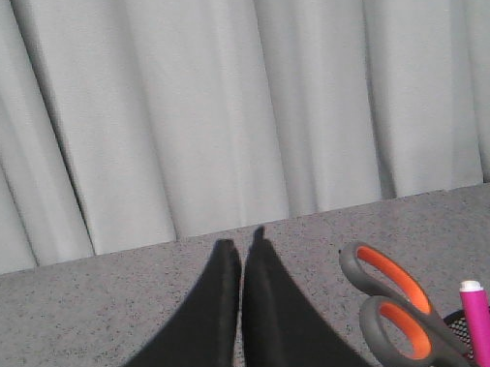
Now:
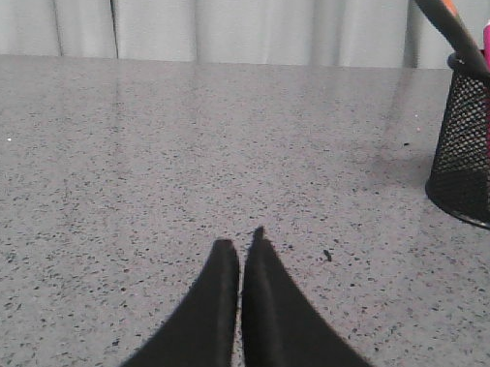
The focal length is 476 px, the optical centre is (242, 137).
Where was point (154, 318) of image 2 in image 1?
out of view
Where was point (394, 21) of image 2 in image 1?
[365, 159]
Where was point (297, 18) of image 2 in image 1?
[269, 180]
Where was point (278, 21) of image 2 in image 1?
[250, 187]
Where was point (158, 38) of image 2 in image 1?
[133, 227]
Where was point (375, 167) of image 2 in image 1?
out of view
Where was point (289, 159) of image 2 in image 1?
out of view
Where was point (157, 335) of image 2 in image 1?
on the gripper
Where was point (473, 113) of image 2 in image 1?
out of view
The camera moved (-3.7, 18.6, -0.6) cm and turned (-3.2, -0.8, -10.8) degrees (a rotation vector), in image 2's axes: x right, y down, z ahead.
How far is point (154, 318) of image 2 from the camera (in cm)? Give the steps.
Match in image 1: out of view, so can't triangulate
Estimated depth ≈ 21.8 cm
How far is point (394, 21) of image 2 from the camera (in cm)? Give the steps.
Match in image 1: (365, 159)
Lens distortion: small
Without the rotation = (365, 159) rotated by (3.2, 0.8, 10.8) degrees = (368, 156)
Shift in y = 156 - 21 = 135 px
Pixels from centre = 156 - 137 = 19 px
Depth = (focal length × move down - pixels from centre × move ahead) / shift = (476 × 18.6 - 19 × (-0.6)) / 135 = (8853.6 - (-11.4)) / 135 = 8865 / 135 = 65.7 cm
